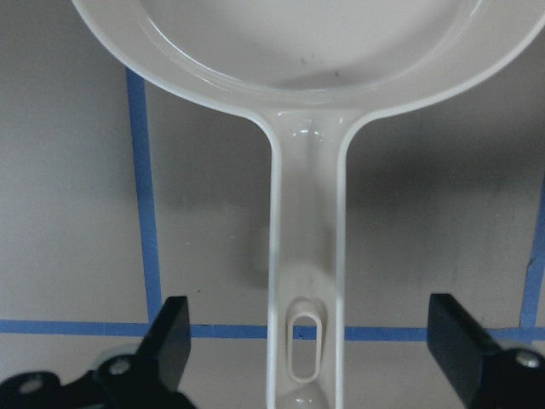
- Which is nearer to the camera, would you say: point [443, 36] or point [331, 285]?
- Point [331, 285].
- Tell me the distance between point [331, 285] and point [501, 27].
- 0.137 metres.
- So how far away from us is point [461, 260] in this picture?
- 0.244 metres.
